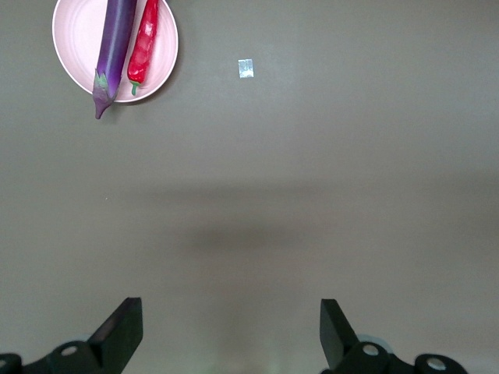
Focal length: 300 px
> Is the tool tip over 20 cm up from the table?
yep
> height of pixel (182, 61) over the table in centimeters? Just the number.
0.0
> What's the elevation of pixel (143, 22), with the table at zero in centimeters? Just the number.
2.8
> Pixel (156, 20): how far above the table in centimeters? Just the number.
1.7
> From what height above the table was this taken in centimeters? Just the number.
56.0
